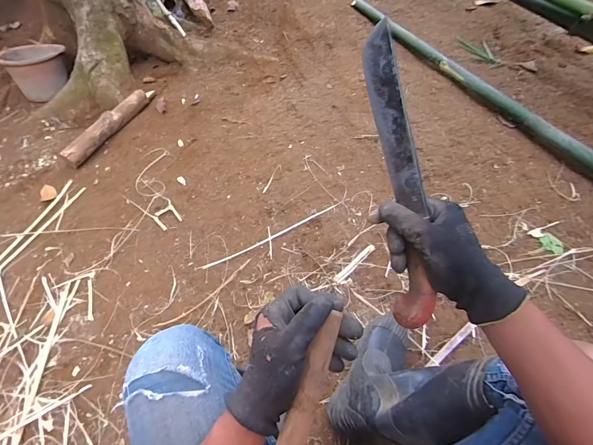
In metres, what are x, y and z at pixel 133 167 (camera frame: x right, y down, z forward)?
(-0.603, -0.204, 1.179)

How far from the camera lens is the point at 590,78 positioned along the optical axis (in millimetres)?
1328

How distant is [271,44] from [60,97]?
95.3 centimetres

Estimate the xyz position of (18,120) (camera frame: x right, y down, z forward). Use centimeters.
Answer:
(-118.8, -43.7, 132.3)

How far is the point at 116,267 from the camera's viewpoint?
927 mm

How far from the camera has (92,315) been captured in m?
0.851

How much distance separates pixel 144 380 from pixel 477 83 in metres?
1.334

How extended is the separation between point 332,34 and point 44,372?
162.9 cm

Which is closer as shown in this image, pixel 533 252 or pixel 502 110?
pixel 533 252

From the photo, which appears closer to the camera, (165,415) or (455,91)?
(165,415)

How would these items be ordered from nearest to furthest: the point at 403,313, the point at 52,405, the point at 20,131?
1. the point at 403,313
2. the point at 52,405
3. the point at 20,131

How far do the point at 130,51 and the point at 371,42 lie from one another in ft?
5.142

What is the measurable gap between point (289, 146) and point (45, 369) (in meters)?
0.935

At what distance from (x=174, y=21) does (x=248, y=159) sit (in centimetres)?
85.5

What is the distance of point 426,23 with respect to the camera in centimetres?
158.4

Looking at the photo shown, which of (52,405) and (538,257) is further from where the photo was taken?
(538,257)

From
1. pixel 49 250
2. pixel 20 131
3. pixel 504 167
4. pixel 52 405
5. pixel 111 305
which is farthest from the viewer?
pixel 20 131

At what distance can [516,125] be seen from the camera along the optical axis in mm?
1146

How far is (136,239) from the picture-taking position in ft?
3.219

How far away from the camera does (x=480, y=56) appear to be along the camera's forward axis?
4.621 feet

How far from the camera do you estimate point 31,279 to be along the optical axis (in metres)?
0.910

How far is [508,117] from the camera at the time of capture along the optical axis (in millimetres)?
1160

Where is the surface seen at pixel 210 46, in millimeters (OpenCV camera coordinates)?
(-395, -802, 1483)
